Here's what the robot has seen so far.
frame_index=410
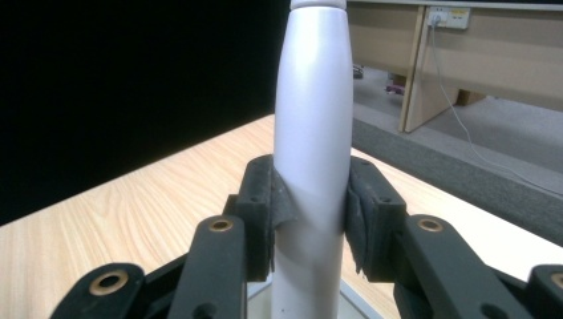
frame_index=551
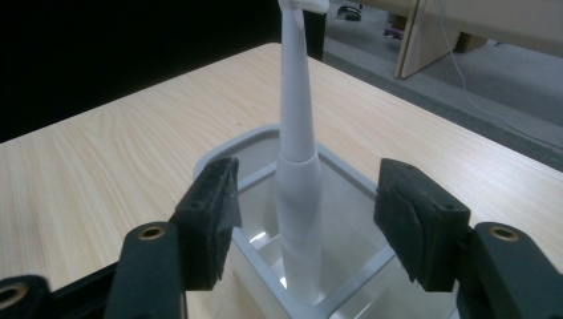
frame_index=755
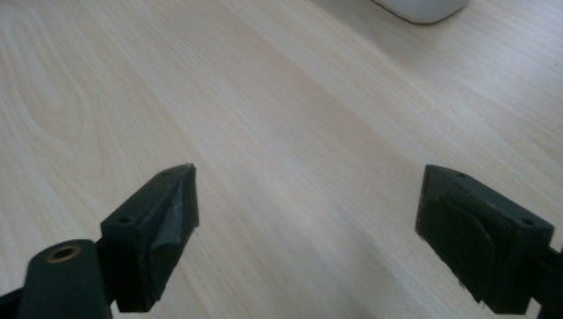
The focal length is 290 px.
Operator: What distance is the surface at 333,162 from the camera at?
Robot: 0.149 metres
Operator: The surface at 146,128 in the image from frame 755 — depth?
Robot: 0.159 metres
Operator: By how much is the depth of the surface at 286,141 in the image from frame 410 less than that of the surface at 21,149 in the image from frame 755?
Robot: 0.065 metres
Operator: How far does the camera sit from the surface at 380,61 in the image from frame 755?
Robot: 0.185 metres
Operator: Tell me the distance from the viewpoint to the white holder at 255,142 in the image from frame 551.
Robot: 0.194 metres
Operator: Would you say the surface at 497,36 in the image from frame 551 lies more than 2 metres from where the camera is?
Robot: No
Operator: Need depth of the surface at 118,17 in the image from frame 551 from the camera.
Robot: 0.505 metres
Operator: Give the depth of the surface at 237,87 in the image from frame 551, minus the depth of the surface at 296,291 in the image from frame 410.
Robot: 0.350 metres
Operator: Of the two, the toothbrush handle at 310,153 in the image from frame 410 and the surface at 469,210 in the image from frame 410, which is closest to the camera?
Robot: The toothbrush handle at 310,153 in the image from frame 410
